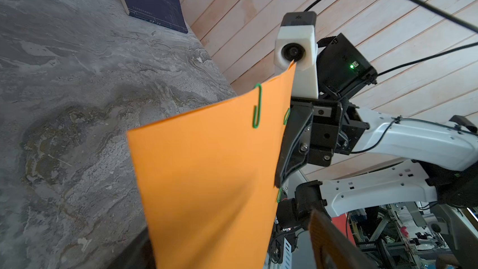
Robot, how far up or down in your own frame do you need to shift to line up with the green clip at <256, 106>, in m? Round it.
up 0.05
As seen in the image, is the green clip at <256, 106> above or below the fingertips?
above
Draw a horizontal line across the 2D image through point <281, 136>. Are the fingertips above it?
no
